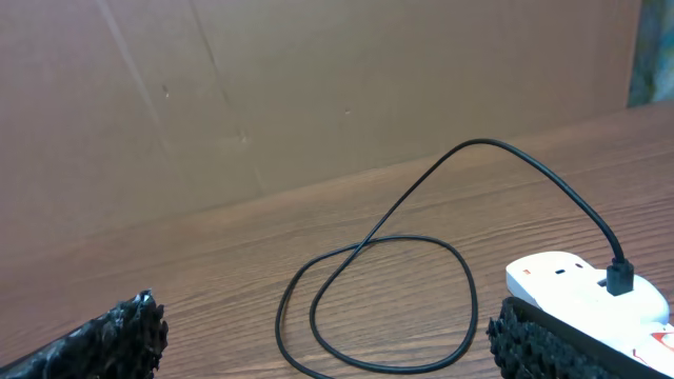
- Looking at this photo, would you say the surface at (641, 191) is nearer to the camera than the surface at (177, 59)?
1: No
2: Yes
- 2
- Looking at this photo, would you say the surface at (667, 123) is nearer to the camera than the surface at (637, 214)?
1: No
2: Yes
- 1
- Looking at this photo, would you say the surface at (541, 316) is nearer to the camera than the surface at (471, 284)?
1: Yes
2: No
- 1
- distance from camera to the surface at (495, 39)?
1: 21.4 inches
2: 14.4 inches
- 1
